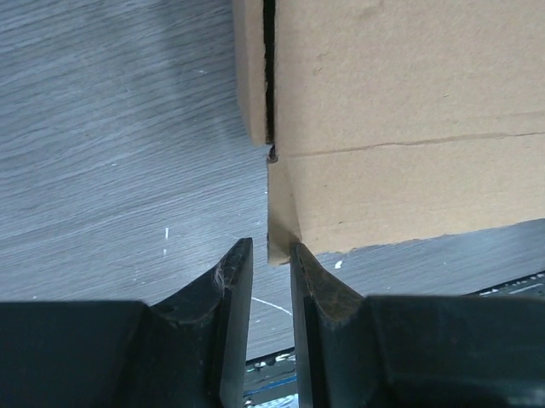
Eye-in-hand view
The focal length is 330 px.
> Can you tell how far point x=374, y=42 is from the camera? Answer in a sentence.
In camera coordinates, point x=374, y=42 has a depth of 3.8 in.
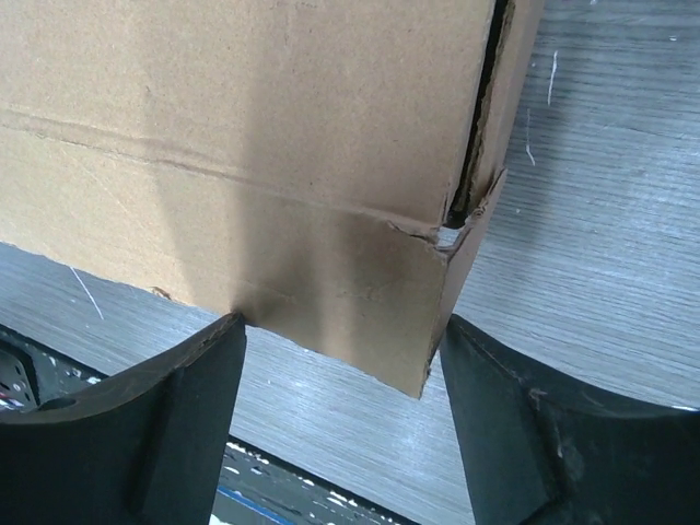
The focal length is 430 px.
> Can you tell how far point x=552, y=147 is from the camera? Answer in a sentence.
In camera coordinates, point x=552, y=147 has a depth of 6.1 in.
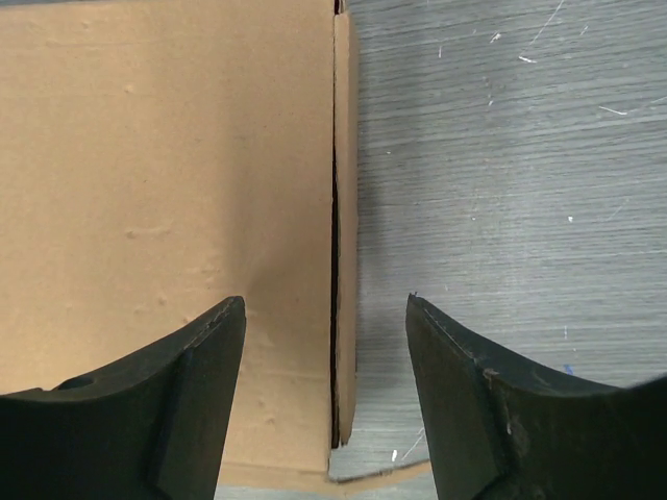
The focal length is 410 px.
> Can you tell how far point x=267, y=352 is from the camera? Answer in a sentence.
In camera coordinates, point x=267, y=352 has a depth of 6.4 in.
